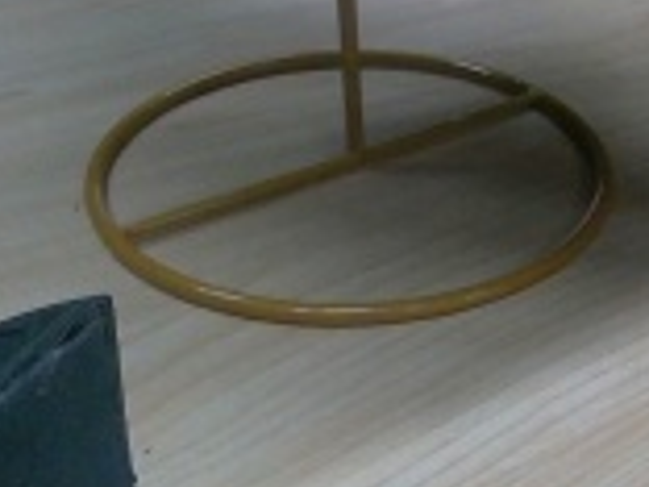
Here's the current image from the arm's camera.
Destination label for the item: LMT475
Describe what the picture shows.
A gold-coloured round wire base with a crossbar and an upright rod stands on a pale wood-grain surface, with part of a dark teal object at the lower left.
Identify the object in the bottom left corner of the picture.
It is a dark blue-green object with a folded-looking top edge, only partly in view.
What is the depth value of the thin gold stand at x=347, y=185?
28.2 centimetres
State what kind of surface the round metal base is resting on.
On a pale wood-grain surface.
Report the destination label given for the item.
The destination label is LMT475.
